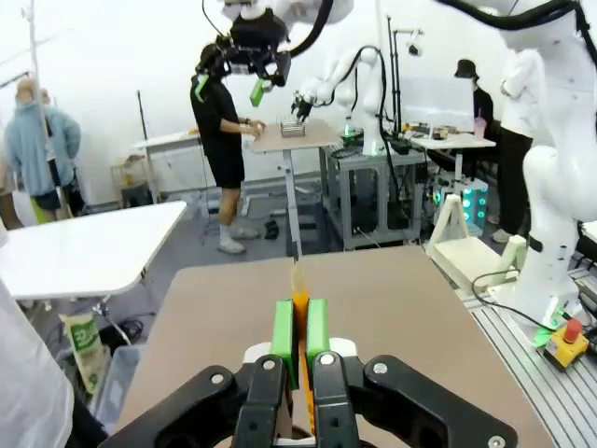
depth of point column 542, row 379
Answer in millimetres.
It's about 518 mm away.

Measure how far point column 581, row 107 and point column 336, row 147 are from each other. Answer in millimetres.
2205 mm or so.

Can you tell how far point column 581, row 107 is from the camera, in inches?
17.1 in or so.

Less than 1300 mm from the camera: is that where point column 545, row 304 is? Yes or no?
yes

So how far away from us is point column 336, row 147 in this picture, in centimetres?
Around 258.8 cm.

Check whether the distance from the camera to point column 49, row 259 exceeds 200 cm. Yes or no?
no

